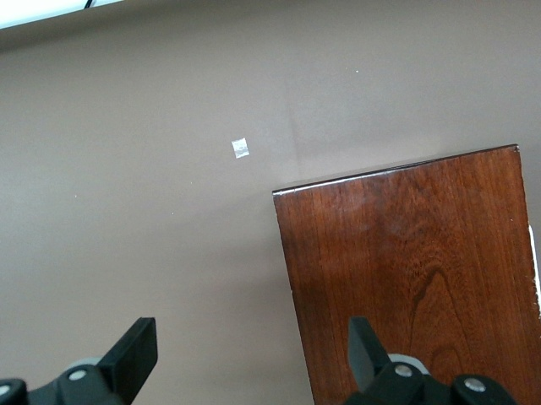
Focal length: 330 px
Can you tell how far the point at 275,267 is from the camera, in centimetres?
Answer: Close to 57.3 cm.
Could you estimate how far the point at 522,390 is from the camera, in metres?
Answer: Estimated at 0.353 m.
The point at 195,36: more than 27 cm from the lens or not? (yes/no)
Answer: Yes
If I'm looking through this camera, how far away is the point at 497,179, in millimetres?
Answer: Approximately 333 mm.
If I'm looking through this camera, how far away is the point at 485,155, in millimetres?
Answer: It's 332 mm away.
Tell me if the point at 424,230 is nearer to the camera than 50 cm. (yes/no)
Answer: Yes
